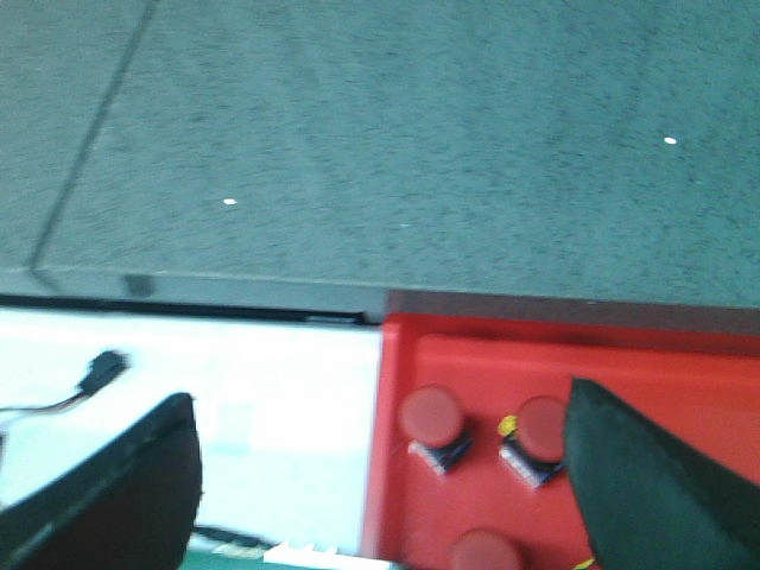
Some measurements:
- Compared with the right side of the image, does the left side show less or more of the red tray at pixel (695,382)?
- less
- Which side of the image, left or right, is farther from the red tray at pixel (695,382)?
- left
